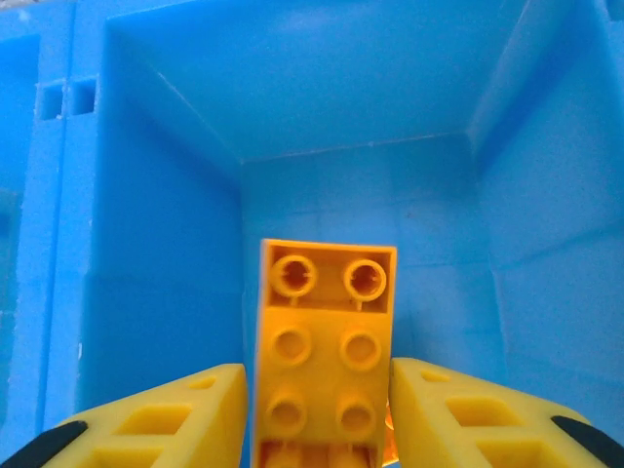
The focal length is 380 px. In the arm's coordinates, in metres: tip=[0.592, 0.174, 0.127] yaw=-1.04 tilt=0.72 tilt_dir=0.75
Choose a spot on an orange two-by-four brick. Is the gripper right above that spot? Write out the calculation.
Orange two-by-four brick: at (328, 292)
Going straight down, the gripper lands at: (317, 378)
Gap right in the picture: about 0.004 m
Gap up in the picture: about 0.020 m
Picture right, in the arm's axes = (cos(yaw), sin(yaw)) = (cos(-1.04), sin(-1.04)) = (0.506, -0.862)
Picture up, in the arm's axes = (-sin(yaw), cos(yaw)) = (0.862, 0.506)
Move = gap right * picture right + gap up * picture up = 0.004 * (0.506, -0.862) + 0.020 * (0.862, 0.506) = (0.019, 0.007) m
Goal = tip + move = (0.592, 0.174) + (0.019, 0.007) = (0.611, 0.181) m
Length of the move = sqrt(0.019^2 + 0.007^2) = 0.02025 m
Lined up (within 0.02 m)? 0.02025 >= 0.02, so no
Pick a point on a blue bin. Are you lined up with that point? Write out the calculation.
Blue bin: at (447, 131)
Going straight down, the gripper lands at: (317, 378)
Gap right in the picture: about 0.053 m
Gap up in the picture: about 0.109 m
Picture right, in the arm's axes = (cos(yaw), sin(yaw)) = (cos(-1.04), sin(-1.04)) = (0.506, -0.862)
Picture up, in the arm's axes = (-sin(yaw), cos(yaw)) = (0.862, 0.506)
Move = gap right * picture right + gap up * picture up = 0.053 * (0.506, -0.862) + 0.109 * (0.862, 0.506) = (0.121, 0.009) m
Goal = tip + move = (0.592, 0.174) + (0.121, 0.009) = (0.713, 0.183) m
Length of the move = sqrt(0.121^2 + 0.009^2) = 0.121 m
Lined up (within 0.02 m)? 0.121 >= 0.02, so no
